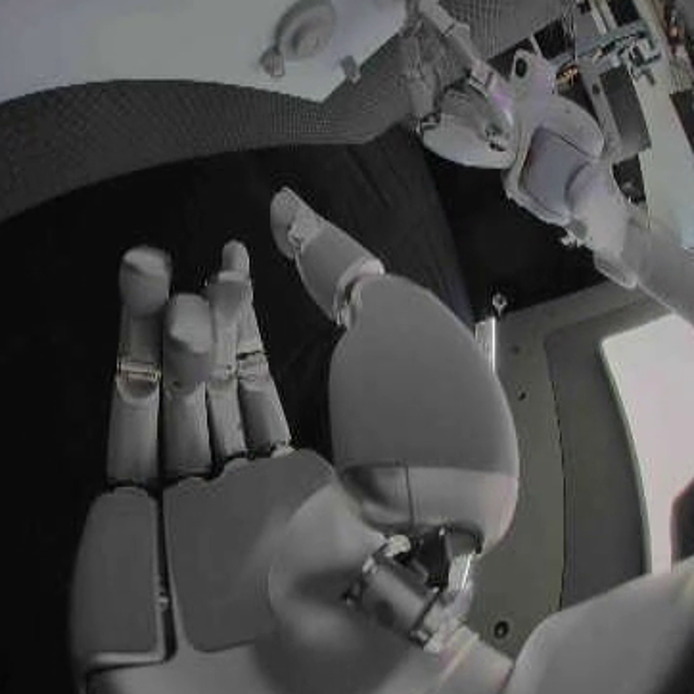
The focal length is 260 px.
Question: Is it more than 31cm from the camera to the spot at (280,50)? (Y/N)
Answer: N

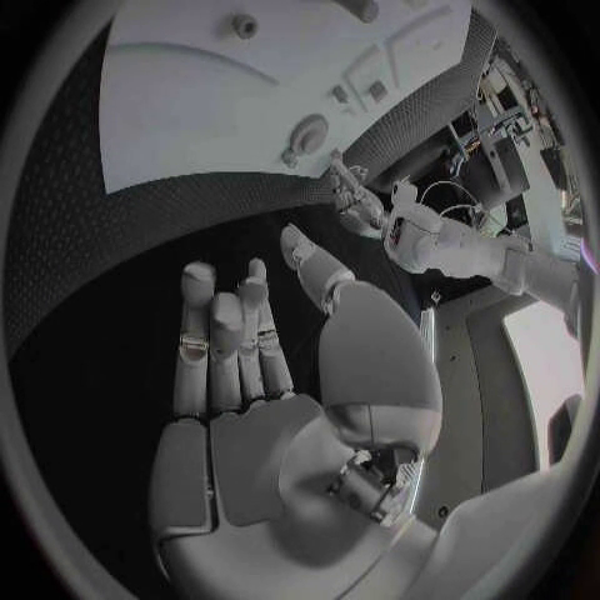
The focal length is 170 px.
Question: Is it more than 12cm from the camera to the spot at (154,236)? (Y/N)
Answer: Y

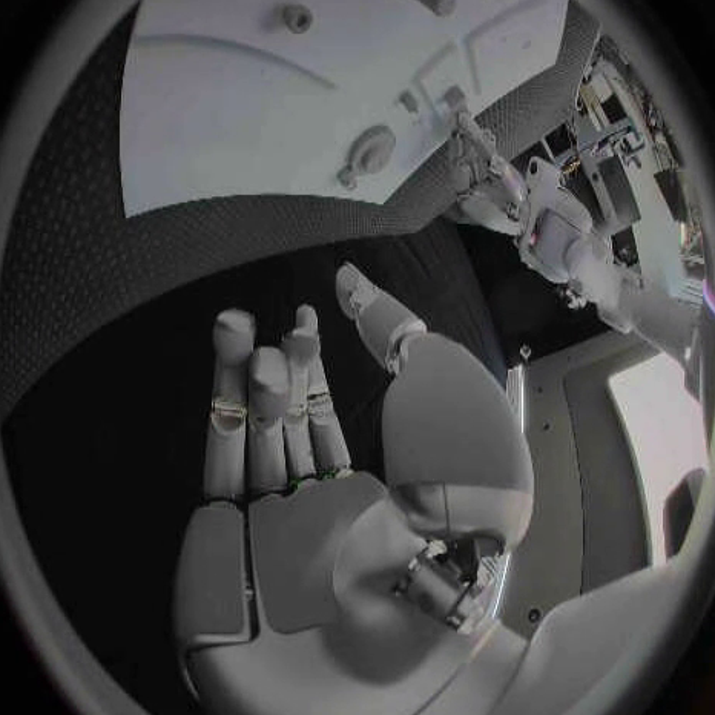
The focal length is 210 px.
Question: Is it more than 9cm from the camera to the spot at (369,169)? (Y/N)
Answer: Y

